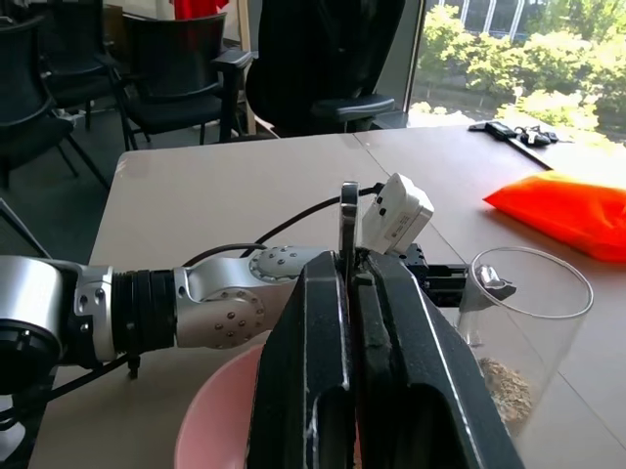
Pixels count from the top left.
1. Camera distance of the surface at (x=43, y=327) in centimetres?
20.9 cm.
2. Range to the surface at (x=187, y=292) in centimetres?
25.6 cm.
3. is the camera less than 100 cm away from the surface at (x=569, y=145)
Yes.
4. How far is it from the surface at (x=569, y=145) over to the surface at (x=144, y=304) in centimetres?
77.3 cm.
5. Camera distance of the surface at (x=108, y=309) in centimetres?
23.6 cm.
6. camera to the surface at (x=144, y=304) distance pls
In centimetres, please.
24.7 cm.
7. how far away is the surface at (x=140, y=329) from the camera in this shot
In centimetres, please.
24.6 cm.
